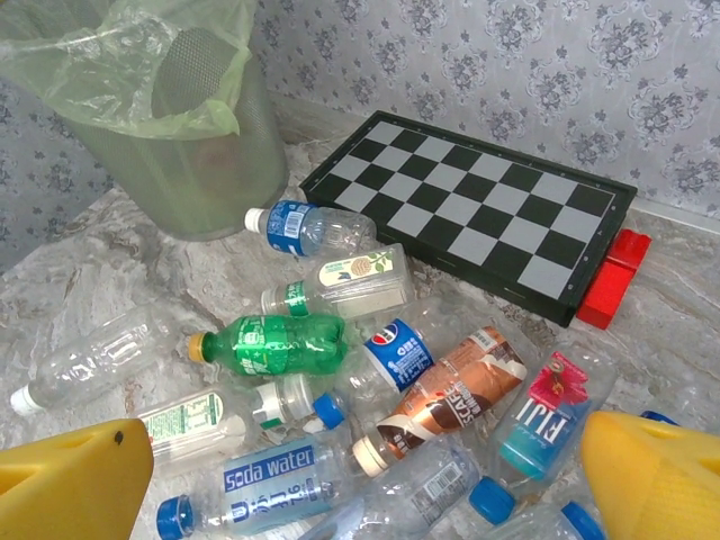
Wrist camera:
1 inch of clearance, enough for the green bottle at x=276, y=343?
no
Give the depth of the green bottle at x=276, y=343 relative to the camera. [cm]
~42.0 centimeters
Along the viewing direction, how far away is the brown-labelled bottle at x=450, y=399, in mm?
~365 millimeters
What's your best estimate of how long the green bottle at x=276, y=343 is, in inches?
~6.5 inches
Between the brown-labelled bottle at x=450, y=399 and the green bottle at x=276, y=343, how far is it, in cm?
~16.9 centimeters
